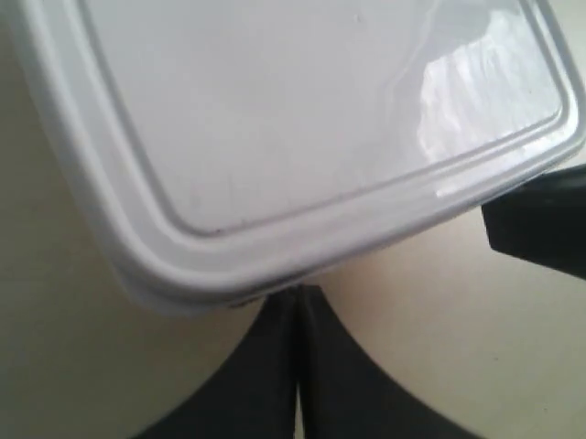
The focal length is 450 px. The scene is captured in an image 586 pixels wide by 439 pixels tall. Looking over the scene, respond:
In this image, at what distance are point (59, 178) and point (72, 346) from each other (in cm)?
5.5

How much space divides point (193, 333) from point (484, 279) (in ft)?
0.455

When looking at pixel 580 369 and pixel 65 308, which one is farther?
pixel 580 369

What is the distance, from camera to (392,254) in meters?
0.199

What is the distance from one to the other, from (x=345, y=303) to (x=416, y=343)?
37 millimetres

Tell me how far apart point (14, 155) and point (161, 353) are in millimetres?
82

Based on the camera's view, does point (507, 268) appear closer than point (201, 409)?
No

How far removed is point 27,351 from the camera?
0.139 metres

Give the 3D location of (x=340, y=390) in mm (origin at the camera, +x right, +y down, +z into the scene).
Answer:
(8, 30, 71)

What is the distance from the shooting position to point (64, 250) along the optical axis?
14.9 centimetres

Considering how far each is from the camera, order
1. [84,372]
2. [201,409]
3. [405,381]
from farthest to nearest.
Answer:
[405,381] > [84,372] > [201,409]

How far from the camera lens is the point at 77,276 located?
14.9 centimetres

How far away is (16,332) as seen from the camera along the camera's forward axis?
0.456 feet

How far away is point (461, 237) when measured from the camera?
0.217 meters

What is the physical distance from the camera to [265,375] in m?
0.075

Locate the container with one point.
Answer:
[301,111]

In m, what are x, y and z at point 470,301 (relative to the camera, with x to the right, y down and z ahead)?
(0.082, 0.047, 0.209)

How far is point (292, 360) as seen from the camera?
93mm
